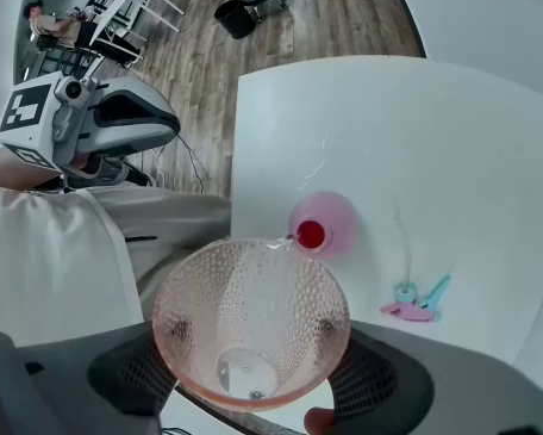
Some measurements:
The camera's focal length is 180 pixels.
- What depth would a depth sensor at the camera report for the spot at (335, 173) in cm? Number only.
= 27.6
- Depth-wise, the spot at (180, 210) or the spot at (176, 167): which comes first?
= spot at (180, 210)
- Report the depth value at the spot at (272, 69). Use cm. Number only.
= 30.3
